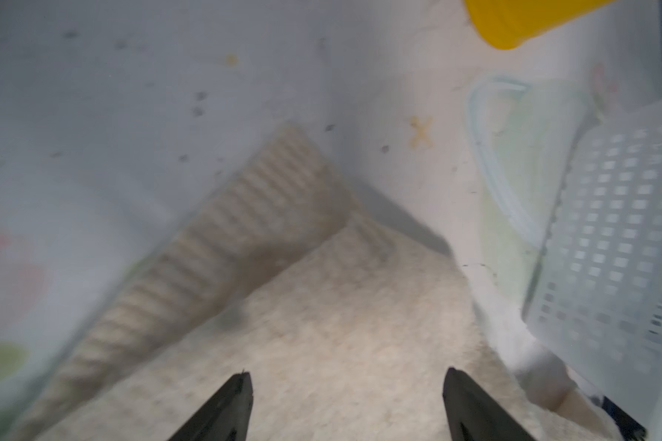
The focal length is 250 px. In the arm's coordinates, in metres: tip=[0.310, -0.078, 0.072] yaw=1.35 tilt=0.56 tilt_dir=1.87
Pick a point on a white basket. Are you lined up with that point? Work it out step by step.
White basket: at (618, 309)
Going straight down, the gripper lands at: (302, 307)
Gap right in the picture ≈ 0.206 m
Gap up in the picture ≈ -0.016 m
Picture right, in the arm's axes = (cos(yaw), sin(yaw)) = (cos(1.35), sin(1.35)) = (0.219, 0.976)
Picture up, in the arm's axes = (-sin(yaw), cos(yaw)) = (-0.976, 0.219)
Move = gap right × picture right + gap up × picture up = 0.206 × (0.219, 0.976) + (-0.016) × (-0.976, 0.219) = (0.061, 0.198) m
New position = tip + move = (0.310, -0.078) + (0.061, 0.198) = (0.371, 0.120) m
Length of the move = √(0.061² + 0.198²) = 0.207 m
Lined up (within 0.02 m)? 0.207 ≥ 0.02, so no
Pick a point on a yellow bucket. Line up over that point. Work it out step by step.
Yellow bucket: at (509, 19)
Going straight down, the gripper lands at: (302, 307)
Gap right in the picture ≈ 0.126 m
Gap up in the picture ≈ 0.154 m
Picture right, in the arm's axes = (cos(yaw), sin(yaw)) = (cos(1.35), sin(1.35)) = (0.219, 0.976)
Picture up, in the arm's axes = (-sin(yaw), cos(yaw)) = (-0.976, 0.219)
Move = gap right × picture right + gap up × picture up = 0.126 × (0.219, 0.976) + 0.154 × (-0.976, 0.219) = (-0.123, 0.157) m
New position = tip + move = (0.310, -0.078) + (-0.123, 0.157) = (0.187, 0.079) m
Length of the move = √((-0.123)² + 0.157²) = 0.199 m
Already lined up (within 0.02 m)? 0.199 ≥ 0.02, so no
